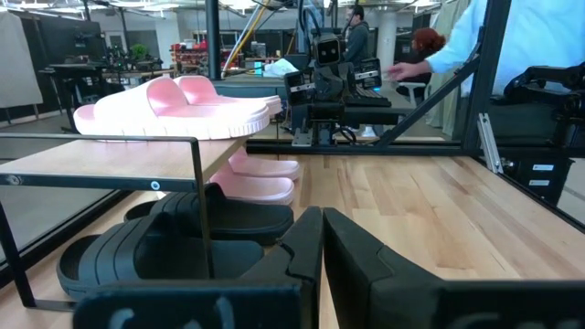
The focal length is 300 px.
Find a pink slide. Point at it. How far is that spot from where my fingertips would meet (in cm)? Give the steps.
Where the fingertips would meet: pixel (322, 218), depth ≈ 11.0 cm
Pink slide: pixel (149, 110), depth ≈ 35.6 cm
Forward = object depth - fingertip depth = 35.6 - 11.0 = 24.6 cm
Right of the fingertips ≈ -18.6 cm
Down from the fingertips ≈ -8.8 cm
Distance = √(forward² + right² + down²) = √(24.6² + (-18.6)² + (-8.8)²) = 32.1 cm
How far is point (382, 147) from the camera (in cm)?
74.4
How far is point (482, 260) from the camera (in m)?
0.392
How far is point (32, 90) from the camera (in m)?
3.086
